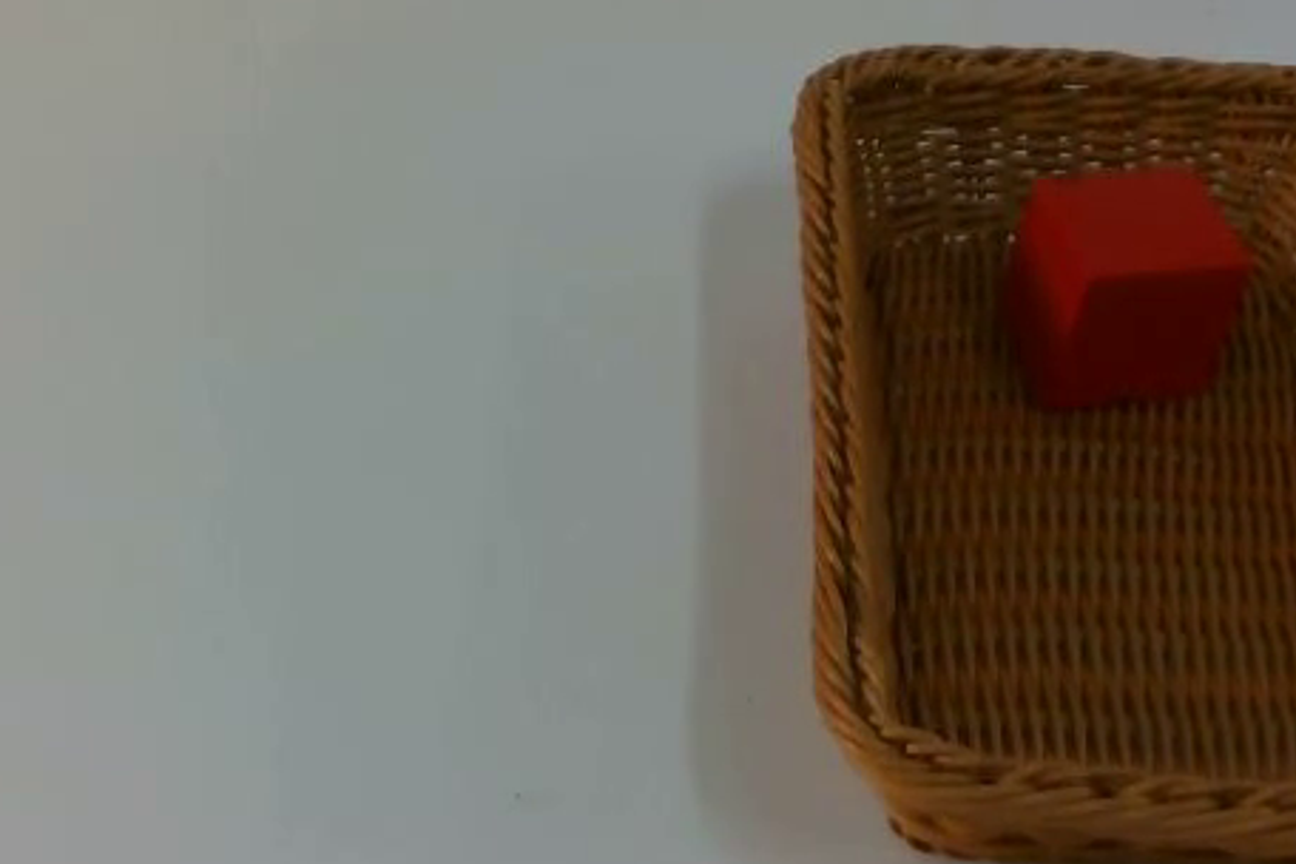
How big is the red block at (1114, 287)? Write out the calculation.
Real size ~ 6.9 cm
Endpoints: (1007, 298), (1248, 275)
Size in pixels = sqrt((1248 - 1007)**2 + (298 - 275)**2) = 242 px
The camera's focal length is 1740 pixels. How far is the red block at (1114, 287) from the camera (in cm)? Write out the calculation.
Depth = focal length * real size / size in pixels = 1740 * 6.9 / 242 = 49.6 cm
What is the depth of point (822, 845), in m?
0.456
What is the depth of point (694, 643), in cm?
50.0
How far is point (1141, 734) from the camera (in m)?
0.458
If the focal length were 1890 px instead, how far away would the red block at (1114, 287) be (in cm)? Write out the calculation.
Depth = focal length * real size / size in pixels = 1890 * 6.9 / 242 = 53.9 cm
